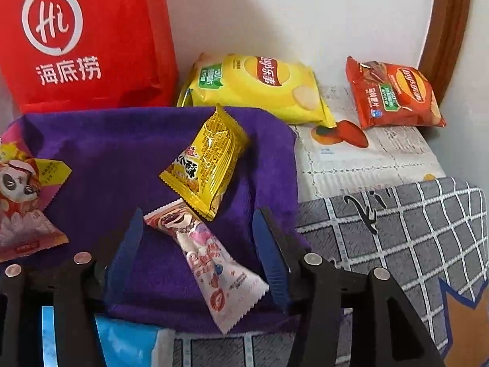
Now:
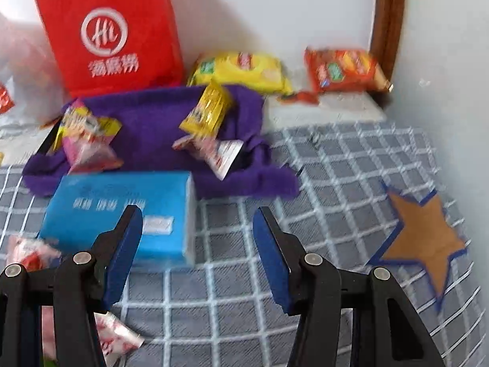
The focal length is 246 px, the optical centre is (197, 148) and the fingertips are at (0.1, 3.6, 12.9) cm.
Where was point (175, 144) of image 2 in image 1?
[150, 216]
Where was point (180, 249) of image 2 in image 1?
out of view
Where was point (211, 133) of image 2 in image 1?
[212, 203]
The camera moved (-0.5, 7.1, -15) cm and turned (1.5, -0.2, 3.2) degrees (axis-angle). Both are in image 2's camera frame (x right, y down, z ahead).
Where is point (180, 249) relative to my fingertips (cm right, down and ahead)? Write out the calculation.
Match in image 1: out of view, so can't triangulate
Depth by eye ≈ 18.7 cm
Right of the camera ≈ -1.4 cm
Down from the camera ≈ 8.3 cm
From the fingertips = (right, down, depth) - fingertips = (-1.4, 8.3, 18.7) - (0.1, 3.6, 12.9) = (-1.5, 4.7, 5.8) cm
Would the fingertips close on that exact spot? no
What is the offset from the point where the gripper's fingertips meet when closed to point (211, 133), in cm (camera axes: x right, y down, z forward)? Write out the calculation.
Match in image 1: (212, 203)
Lens distortion: small
With the camera's turn undone = (212, 203) rotated by (-1.5, 0.2, -3.2) degrees = (216, 209)
Parallax in y = 209 - 133 = 76 px
Pixels from centre = 209 - 148 = 61 px
Depth = (focal length · move down - pixels from centre · move ahead) / parallax = (246 · 7.1 - 61 · (-15)) / 76 = (1746.6 - (-915)) / 76 = 2661.6 / 76 = 35.0 cm
Right of the camera = (x - centre x) · depth / focal length = (211 - 197) · 35.0 / 246 = 2.0 cm
Down from the camera = (y - centre y) · depth / focal length = (133 - 148) · 35.0 / 246 = -2.1 cm
From the fingertips = (right, down, depth) - fingertips = (2.0, -2.1, 35.0) - (0.1, 3.6, 12.9) = (1.9, -5.7, 22.1) cm
Would the fingertips close on that exact spot? no
